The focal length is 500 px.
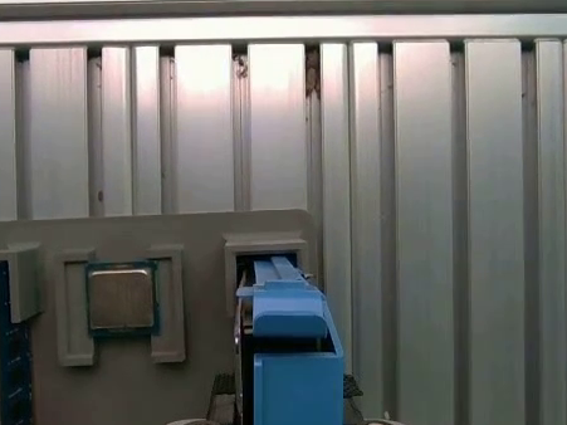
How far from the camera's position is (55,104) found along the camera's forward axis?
0.869 feet

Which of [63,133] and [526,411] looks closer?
[63,133]

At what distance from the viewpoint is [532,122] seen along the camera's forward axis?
28.7cm

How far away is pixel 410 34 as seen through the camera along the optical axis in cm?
27.7

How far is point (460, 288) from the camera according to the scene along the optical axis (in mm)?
284

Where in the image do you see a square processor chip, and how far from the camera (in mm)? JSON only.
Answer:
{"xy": [122, 298], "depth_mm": 248}

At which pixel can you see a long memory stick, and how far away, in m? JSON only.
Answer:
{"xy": [4, 375], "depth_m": 0.232}

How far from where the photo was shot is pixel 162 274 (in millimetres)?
253

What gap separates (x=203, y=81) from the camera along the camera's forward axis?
0.271 m

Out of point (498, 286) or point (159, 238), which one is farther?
point (498, 286)

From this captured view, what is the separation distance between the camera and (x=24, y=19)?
26.4 centimetres

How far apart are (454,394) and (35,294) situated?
232 millimetres

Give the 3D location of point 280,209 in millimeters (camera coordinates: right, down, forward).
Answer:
(-2, -2, 271)

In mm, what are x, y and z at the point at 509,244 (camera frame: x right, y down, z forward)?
(125, 18, 285)

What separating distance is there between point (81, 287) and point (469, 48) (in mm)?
246

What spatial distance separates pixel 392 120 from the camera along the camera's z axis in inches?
11.05

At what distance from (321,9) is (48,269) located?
0.205m

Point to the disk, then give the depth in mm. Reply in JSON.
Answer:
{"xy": [292, 390], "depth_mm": 116}

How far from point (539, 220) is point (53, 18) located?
0.293 metres
